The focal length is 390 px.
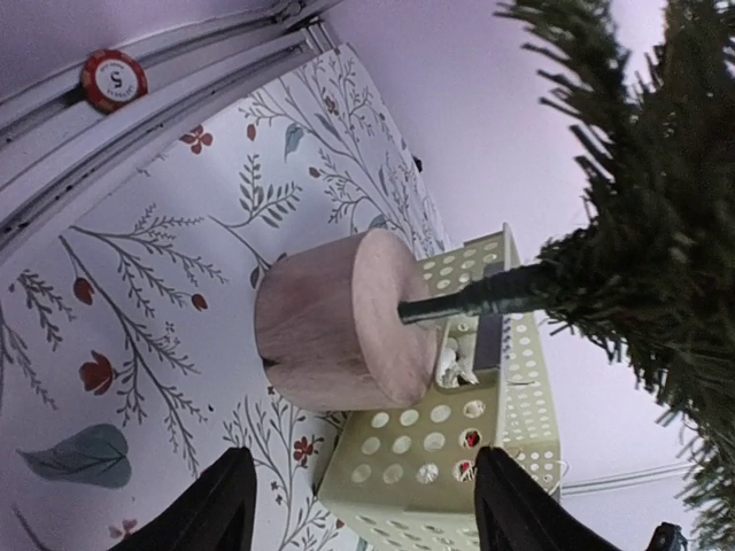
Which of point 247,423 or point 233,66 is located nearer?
point 247,423

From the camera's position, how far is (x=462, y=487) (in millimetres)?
122

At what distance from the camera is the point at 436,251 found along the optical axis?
15.08 inches

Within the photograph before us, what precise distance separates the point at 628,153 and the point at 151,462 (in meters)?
0.160

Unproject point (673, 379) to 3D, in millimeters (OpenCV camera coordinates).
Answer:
(94, 33, 90)

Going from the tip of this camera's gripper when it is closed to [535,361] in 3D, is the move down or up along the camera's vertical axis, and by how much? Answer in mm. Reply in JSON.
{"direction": "down", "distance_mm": 29}

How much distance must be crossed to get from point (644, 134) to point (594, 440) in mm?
873

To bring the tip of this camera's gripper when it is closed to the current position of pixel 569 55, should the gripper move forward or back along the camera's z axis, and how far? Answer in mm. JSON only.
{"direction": "back", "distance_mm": 19}

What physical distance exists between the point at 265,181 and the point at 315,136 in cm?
6.6

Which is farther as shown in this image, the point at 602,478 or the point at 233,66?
the point at 602,478

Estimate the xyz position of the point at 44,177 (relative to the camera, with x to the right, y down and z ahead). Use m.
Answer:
(-0.108, -0.031, 0.100)

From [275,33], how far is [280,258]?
232 mm

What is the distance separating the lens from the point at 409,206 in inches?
13.47

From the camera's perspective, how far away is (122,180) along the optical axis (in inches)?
4.52

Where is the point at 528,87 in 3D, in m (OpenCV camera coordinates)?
(0.160, -0.177, 0.331)

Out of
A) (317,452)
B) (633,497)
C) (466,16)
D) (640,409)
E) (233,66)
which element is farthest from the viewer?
(633,497)

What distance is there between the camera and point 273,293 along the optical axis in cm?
15.5

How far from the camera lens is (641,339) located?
9.9 cm

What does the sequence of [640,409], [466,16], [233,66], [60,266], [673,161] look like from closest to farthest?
[673,161] < [60,266] < [233,66] < [466,16] < [640,409]

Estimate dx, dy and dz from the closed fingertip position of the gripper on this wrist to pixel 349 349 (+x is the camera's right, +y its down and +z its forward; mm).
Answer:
(-5, -25, 39)

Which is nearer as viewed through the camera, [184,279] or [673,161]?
[673,161]

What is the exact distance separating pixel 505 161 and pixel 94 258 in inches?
15.22

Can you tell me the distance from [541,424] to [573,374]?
10.70 inches

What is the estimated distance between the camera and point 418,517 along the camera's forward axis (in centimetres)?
12.5

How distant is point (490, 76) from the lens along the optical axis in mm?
334

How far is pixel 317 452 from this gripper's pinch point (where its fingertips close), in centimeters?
8.3

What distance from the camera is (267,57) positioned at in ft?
0.756
